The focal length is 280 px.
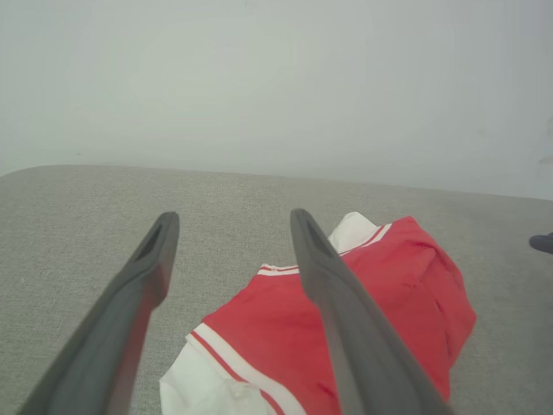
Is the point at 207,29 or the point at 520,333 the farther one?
the point at 207,29

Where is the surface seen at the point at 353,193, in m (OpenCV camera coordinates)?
(0.118, -0.023, 0.455)

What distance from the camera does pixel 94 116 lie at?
22.13 inches

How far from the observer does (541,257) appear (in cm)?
37.2

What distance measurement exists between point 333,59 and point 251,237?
41.4 cm

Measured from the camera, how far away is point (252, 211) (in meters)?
0.37

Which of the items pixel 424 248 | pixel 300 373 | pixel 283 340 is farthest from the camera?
pixel 424 248

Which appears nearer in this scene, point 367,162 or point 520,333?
point 520,333

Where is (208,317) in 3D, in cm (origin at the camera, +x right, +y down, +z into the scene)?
(-5.6, 9.1, 23.0)

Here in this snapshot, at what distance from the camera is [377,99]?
0.60 metres

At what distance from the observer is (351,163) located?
674 mm

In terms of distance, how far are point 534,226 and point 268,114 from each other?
484 mm

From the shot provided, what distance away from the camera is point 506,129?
2.167 ft

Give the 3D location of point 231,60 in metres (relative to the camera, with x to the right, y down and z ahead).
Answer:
(-0.088, -0.284, 0.528)

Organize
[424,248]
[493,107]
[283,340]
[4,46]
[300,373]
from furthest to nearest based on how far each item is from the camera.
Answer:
[493,107], [4,46], [424,248], [283,340], [300,373]

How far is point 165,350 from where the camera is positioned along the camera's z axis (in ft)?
0.69

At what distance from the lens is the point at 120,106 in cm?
55.5

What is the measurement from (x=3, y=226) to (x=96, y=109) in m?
0.36

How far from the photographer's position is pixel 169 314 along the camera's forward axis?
23.2cm

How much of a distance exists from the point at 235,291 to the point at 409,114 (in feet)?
1.82

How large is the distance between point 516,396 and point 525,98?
65.0cm

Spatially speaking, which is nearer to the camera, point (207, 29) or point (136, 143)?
point (207, 29)
